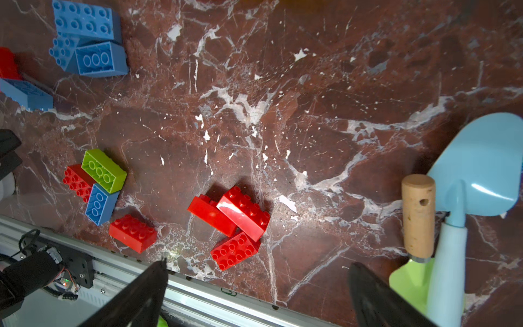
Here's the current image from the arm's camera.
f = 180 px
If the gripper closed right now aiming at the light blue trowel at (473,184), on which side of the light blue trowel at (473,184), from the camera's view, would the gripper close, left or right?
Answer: left
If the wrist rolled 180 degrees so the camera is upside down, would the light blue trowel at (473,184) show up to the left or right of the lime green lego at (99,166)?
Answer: left
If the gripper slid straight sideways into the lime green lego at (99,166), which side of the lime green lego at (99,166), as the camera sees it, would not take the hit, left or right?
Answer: left
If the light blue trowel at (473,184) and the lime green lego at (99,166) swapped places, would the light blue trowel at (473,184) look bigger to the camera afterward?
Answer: no
